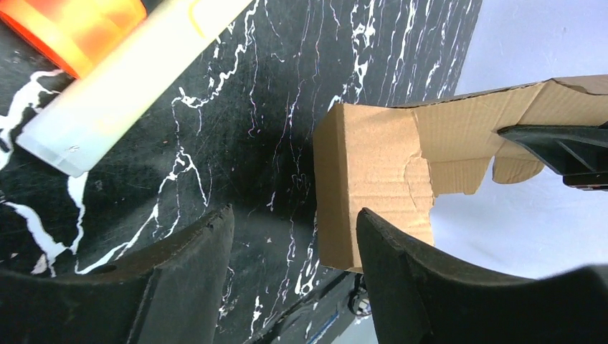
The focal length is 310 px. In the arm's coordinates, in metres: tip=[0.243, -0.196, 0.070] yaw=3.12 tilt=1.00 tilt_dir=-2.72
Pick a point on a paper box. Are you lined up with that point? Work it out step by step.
Paper box: at (399, 155)
Where the gripper would land if it went straight down: (213, 177)
Gap right in the picture ≈ 0.061 m
Gap up in the picture ≈ 0.013 m
Picture right, in the arm's axes = (cos(yaw), sin(yaw)) = (cos(3.12), sin(3.12)) = (-1.000, 0.022)
Picture up, in the arm's axes = (-sin(yaw), cos(yaw)) = (-0.022, -1.000)
Move = gap right · picture right + gap up · picture up = 0.061 · (-1.000, 0.022) + 0.013 · (-0.022, -1.000) = (-0.061, -0.012) m
Goal = tip + move = (0.243, -0.196) + (-0.061, -0.012) = (0.182, -0.208) m
Distance to move = √((-0.061)² + (-0.012)²) = 0.062 m
Lined up (within 0.02 m)? 0.062 ≥ 0.02, so no
